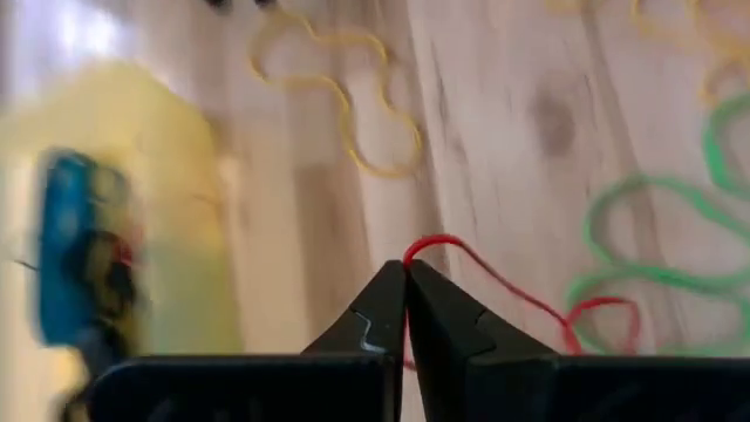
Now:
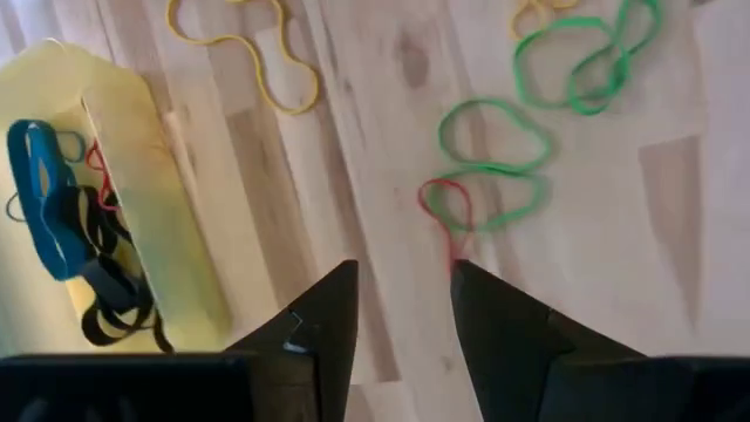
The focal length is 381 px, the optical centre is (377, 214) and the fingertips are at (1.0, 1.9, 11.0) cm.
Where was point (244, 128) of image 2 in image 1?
[315, 184]
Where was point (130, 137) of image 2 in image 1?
[176, 181]
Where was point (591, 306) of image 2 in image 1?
out of view
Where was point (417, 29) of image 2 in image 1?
[562, 83]
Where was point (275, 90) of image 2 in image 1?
[362, 144]
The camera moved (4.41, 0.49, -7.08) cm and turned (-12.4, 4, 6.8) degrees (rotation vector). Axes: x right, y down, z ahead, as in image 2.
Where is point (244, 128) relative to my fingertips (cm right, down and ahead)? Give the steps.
In image 1: (315, 184)
Lens distortion: small
Without the rotation = (315, 184) rotated by (12.4, -4, -6.8) degrees = (276, 107)
Shift in x = 276 - 244 = 32 px
Pixels from centre = 276 - 377 = -101 px
Depth = (focal length × move right - pixels from centre × move ahead) / shift = (381 × 4.41 - (-101) × (-7.08)) / 32 = (1680.21 - 715.08) / 32 = 965.13 / 32 = 30.2 cm
Right of the camera = (x - centre x) × depth / focal length = (244 - 377) × 30.2 / 381 = -10.5 cm
Down from the camera = (y - centre y) × depth / focal length = (128 - 214) × 30.2 / 381 = -6.8 cm
From the fingertips = (right, down, depth) - fingertips = (-10.5, -6.8, 30.2) - (1.0, 1.9, 11.0) = (-11.5, -8.7, 19.2) cm
Between the fingers? no
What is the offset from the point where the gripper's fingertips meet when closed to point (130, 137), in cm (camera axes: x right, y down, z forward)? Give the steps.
In image 1: (176, 181)
Lens distortion: small
Without the rotation = (176, 181) rotated by (12.4, -4, -6.8) degrees = (124, 120)
Shift in y = 120 - 137 = -17 px
Pixels from centre = 120 - 214 = -94 px
Depth = (focal length × move down - pixels from centre × move ahead) / shift = (381 × 0.49 - (-94) × (-7.08)) / (-17) = (186.69 - 665.52) / (-17) = -478.83 / (-17) = 28.2 cm
Right of the camera ≈ -18.5 cm
Down from the camera ≈ -5.7 cm
From the fingertips = (right, down, depth) - fingertips = (-18.5, -5.7, 28.2) - (1.0, 1.9, 11.0) = (-19.5, -7.6, 17.2) cm
Between the fingers? no
